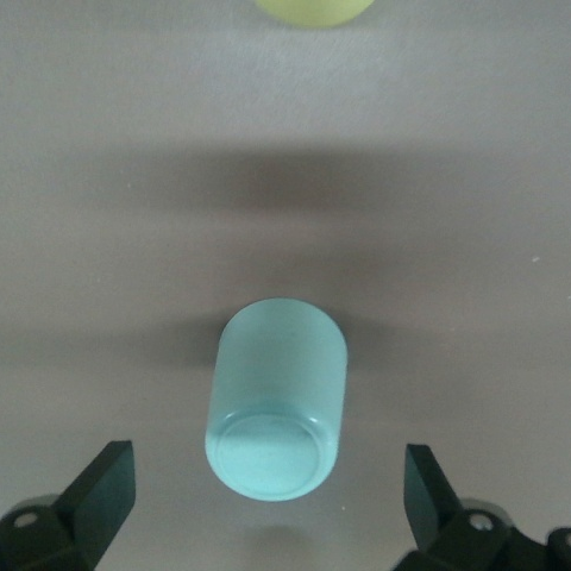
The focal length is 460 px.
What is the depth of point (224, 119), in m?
0.22
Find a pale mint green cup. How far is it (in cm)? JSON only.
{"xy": [276, 401], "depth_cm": 18.8}
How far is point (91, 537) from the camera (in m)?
0.12
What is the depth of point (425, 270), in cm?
25.0
